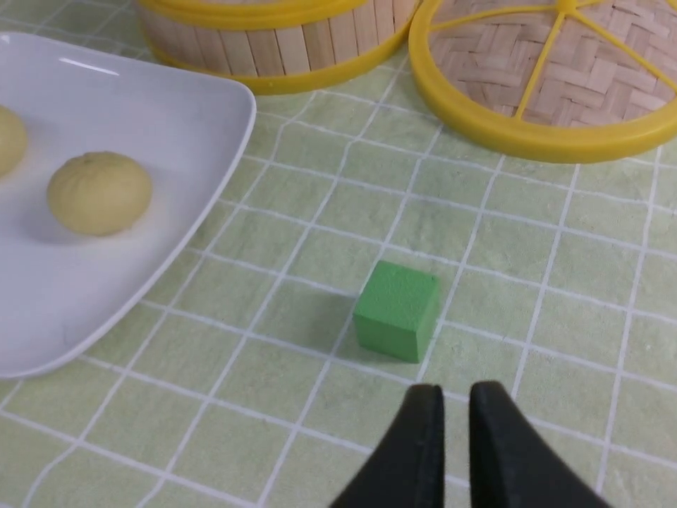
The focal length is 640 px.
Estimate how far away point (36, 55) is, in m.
0.471
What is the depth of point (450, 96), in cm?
44.6
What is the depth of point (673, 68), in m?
0.459
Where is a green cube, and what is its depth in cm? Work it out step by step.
Location: (396, 311)
Opposite edges: (382, 353), (411, 269)
Apparent size = sqrt((411 - 382)^2 + (353 - 269)^2) = 89 px
True size: about 4.7 cm
Depth = focal length * true size / apparent size = 640 * 4.7 / 89 = 33.8 cm
